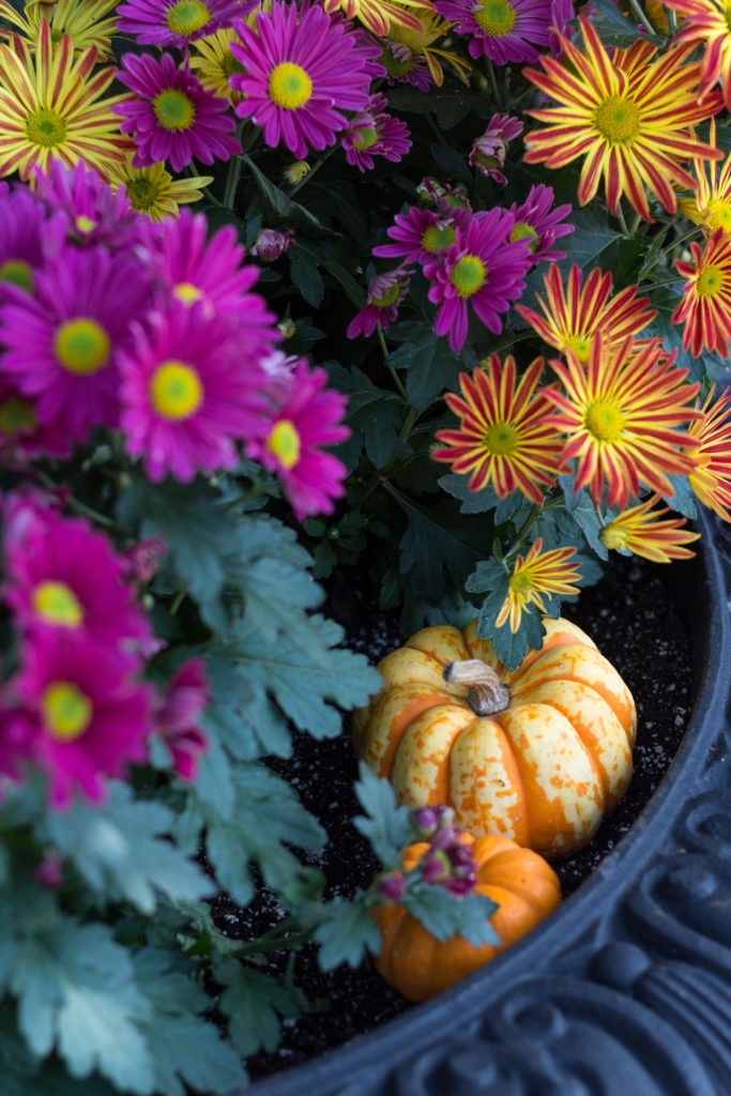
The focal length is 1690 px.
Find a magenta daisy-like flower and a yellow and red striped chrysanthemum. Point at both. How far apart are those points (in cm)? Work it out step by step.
Magenta daisy-like flower: pixel (82, 714), depth ≈ 44.5 cm
Yellow and red striped chrysanthemum: pixel (621, 119), depth ≈ 60.1 cm
Gap in the image plane ≈ 25.7 cm
Depth gap = 60.1 - 44.5 = 15.6 cm
Distance = √(gap in the image plane² + depth gap²) = √(25.7² + 15.6²) = 30.1 cm
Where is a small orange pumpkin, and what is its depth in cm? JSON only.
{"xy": [504, 733], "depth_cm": 65.6}
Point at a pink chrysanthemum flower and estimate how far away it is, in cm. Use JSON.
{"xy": [187, 395], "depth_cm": 47.3}
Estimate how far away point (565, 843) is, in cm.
65.9
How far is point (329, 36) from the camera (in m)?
0.63
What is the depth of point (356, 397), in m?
0.69
